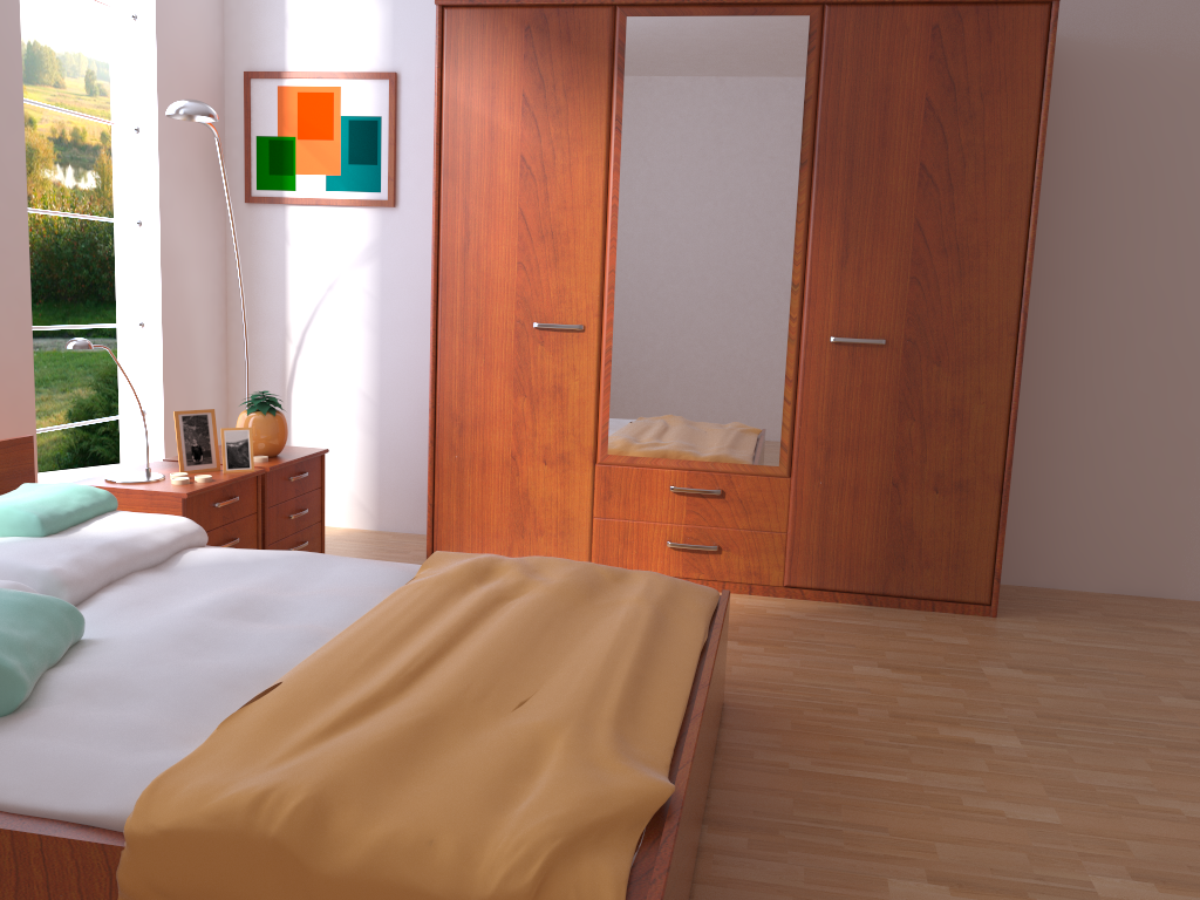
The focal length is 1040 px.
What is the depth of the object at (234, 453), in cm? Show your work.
Edges: (236, 427), (236, 471)
Physical span ≈ 13.5 cm
Span in pixels = 471 - 427 = 44 px
Depth = focal length · physical span / span in pixels = 1040 · 13.5 / 44 = 319.1 cm
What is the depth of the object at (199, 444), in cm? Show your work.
Edges: (193, 410), (200, 471)
Physical span ≈ 18.8 cm
Span in pixels = √((200 - 193)² + (471 - 410)²) = 61 px
Depth = focal length · physical span / span in pixels = 1040 · 18.8 / 61 = 320.5 cm
